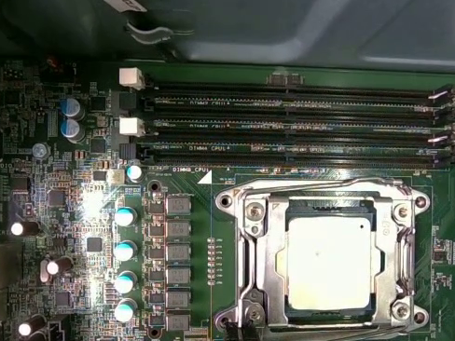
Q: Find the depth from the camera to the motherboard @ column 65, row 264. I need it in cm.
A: 16.3 centimeters
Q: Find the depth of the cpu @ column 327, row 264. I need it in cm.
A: 16.9 centimeters
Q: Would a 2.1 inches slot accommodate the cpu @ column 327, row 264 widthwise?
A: Yep
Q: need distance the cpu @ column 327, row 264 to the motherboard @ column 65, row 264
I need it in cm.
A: 11.8 centimeters
